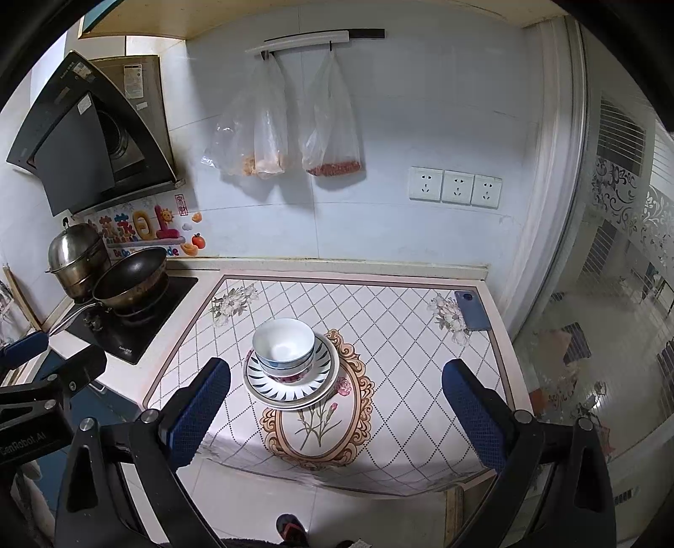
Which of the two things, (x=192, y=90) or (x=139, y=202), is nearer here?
(x=192, y=90)

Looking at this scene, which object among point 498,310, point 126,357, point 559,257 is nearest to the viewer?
point 559,257

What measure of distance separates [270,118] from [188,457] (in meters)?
0.623

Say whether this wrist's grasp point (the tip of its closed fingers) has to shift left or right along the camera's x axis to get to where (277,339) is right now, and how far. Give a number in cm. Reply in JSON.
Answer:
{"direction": "left", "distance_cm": 11.9}

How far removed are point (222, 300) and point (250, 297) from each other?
9.3 centimetres

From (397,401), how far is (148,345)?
2.240ft

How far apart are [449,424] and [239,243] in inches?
31.22

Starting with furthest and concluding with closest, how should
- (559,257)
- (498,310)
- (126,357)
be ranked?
(498,310)
(126,357)
(559,257)

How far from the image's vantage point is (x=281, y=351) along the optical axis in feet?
1.680

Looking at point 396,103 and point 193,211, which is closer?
point 396,103

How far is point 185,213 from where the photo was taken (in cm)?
77.3

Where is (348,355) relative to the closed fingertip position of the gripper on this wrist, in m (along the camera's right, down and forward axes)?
(0.027, 0.120, 0.449)

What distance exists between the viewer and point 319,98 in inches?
19.24

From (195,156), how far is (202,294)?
445mm

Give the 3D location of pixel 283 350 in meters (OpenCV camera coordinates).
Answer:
(-0.107, 0.130, 0.513)

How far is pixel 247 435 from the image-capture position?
1.389ft

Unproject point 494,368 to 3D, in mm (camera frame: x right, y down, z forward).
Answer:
(369, 191, 503)

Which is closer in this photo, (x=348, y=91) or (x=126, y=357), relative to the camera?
(x=348, y=91)

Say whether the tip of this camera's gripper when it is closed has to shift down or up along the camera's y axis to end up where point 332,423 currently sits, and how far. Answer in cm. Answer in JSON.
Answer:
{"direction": "down", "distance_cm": 22.4}

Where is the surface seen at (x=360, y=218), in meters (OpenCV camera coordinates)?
(0.070, -0.191, 0.717)

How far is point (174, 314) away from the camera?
70.9 cm

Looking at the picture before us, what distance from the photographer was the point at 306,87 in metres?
0.489

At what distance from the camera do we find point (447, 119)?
0.498 metres

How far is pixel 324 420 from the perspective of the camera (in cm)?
45.2

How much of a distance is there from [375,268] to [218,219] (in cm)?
53.6

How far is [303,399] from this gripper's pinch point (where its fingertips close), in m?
0.366

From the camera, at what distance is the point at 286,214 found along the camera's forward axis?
74.0 cm
